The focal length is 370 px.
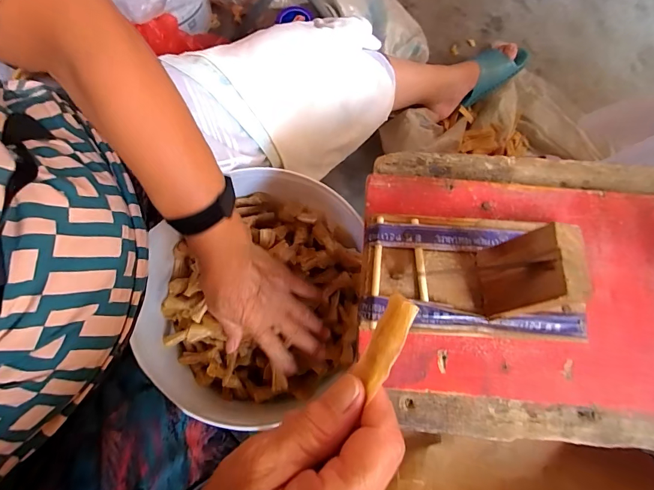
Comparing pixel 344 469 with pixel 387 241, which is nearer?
pixel 344 469

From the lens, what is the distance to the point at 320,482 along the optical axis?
14.9 cm

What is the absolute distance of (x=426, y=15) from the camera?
34.98 inches

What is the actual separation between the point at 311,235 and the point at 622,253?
321 millimetres

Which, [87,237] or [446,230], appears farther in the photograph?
[87,237]

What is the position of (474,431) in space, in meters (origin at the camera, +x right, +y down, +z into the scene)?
(0.110, 0.139, 0.275)

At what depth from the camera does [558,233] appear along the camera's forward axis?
0.667 feet

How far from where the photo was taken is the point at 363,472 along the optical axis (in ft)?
0.487

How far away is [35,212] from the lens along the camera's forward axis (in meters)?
0.280

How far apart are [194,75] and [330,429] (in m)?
0.417

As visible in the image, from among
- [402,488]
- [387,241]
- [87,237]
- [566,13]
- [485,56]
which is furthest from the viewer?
[566,13]

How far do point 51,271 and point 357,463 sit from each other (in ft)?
0.869

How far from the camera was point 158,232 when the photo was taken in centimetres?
43.4

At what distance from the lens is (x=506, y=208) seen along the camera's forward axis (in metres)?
0.301

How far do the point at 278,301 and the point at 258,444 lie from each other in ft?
0.803

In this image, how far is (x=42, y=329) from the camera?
276 millimetres

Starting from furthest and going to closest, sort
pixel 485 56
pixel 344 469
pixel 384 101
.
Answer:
pixel 485 56, pixel 384 101, pixel 344 469

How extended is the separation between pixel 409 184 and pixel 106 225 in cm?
26.0

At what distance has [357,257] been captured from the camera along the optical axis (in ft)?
1.512

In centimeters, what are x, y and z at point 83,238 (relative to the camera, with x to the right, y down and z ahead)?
(-19.7, -0.5, 29.8)

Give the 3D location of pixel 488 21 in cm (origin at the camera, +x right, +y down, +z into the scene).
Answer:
(38.3, -53.3, 87.7)

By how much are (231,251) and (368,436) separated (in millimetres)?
252

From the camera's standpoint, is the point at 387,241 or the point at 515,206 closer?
the point at 387,241
